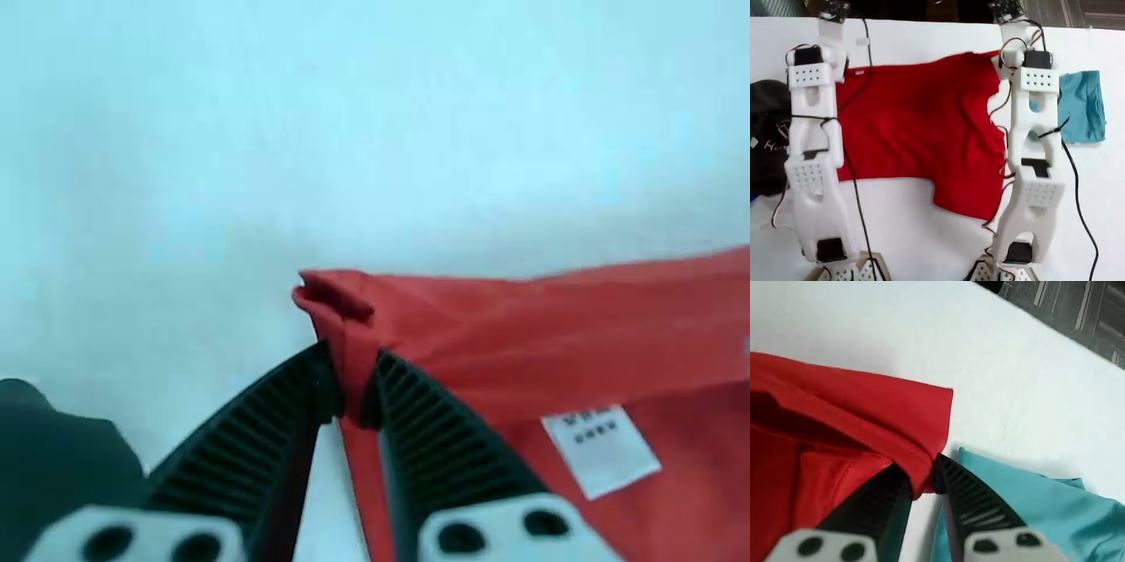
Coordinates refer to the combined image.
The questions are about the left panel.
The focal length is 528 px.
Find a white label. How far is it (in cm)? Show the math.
Position in the image: (598, 445)
Opposite edges: (582, 413), (626, 485)
Size in pixels = sqrt((626 - 582)**2 + (485 - 413)**2) = 84 px
Physical size ~ 2.9 cm
Depth = focal length * physical size / size in pixels = 528 * 2.9 / 84 = 18.2 cm
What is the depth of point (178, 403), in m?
0.224
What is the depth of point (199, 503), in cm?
8.1
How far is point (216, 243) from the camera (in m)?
0.233
